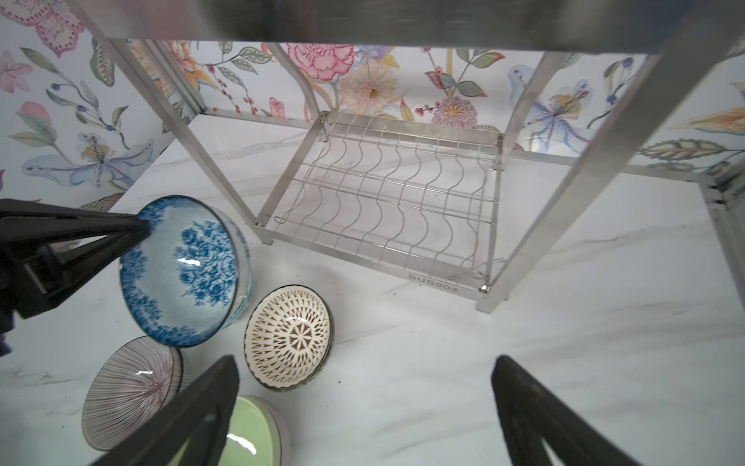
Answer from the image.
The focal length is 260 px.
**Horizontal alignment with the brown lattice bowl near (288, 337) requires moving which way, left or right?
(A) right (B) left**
B

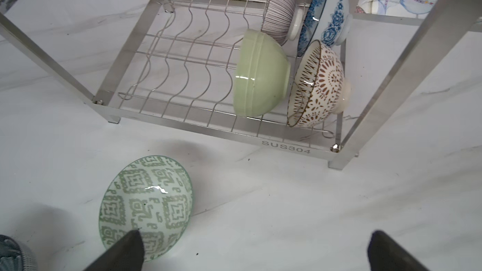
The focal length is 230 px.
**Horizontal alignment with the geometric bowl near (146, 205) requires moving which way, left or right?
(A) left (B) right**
A

